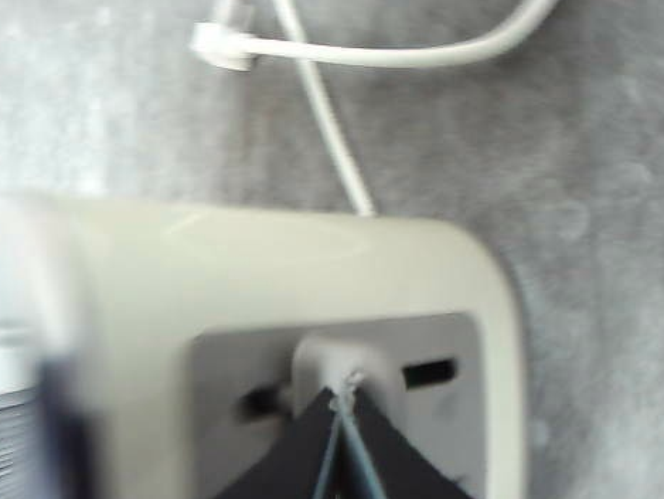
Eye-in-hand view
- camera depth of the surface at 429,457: 19 centimeters.
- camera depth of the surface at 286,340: 16 centimeters.
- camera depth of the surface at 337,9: 31 centimeters.
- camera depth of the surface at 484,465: 22 centimeters.
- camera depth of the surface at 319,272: 18 centimeters.
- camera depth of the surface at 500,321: 23 centimeters.
